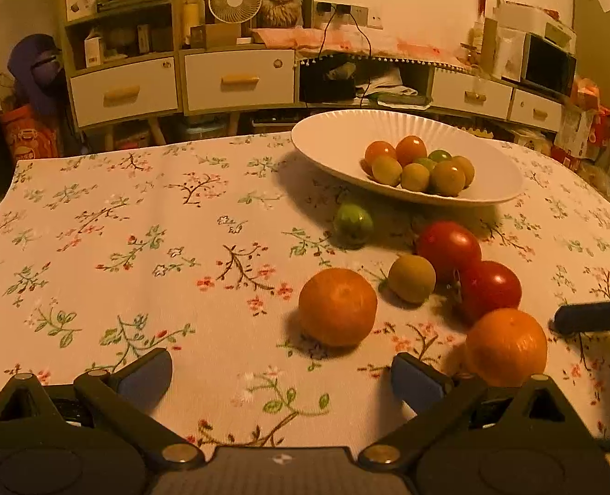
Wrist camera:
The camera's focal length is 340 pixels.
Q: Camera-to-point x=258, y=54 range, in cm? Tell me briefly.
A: Looks like 98.3 cm.
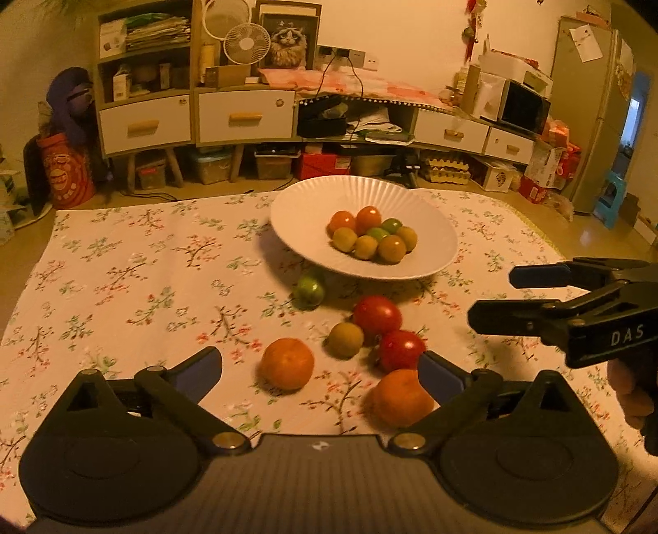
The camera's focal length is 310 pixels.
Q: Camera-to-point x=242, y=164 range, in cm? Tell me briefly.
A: Looks like 119.3 cm.
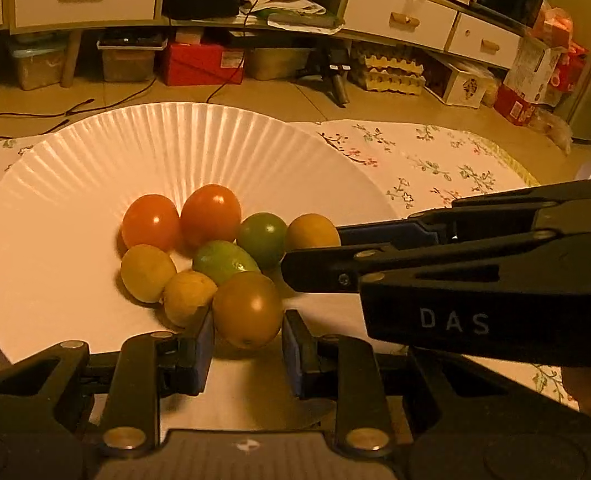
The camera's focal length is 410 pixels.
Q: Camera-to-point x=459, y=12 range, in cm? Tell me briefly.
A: Looks like 122.3 cm.
